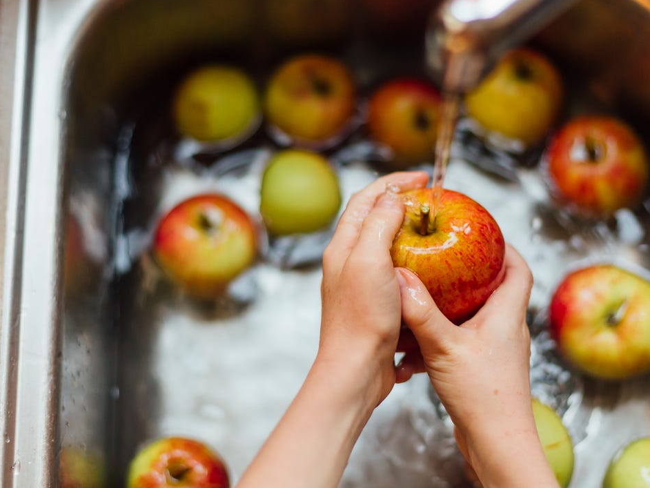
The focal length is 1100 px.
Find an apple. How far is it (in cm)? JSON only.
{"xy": [450, 250], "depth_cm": 56.9}
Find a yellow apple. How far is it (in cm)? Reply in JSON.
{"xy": [518, 97], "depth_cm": 72.7}
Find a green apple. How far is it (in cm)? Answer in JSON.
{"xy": [611, 322], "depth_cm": 67.3}
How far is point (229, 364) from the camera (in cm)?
72.2
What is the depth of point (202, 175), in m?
0.767
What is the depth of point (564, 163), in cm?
72.0
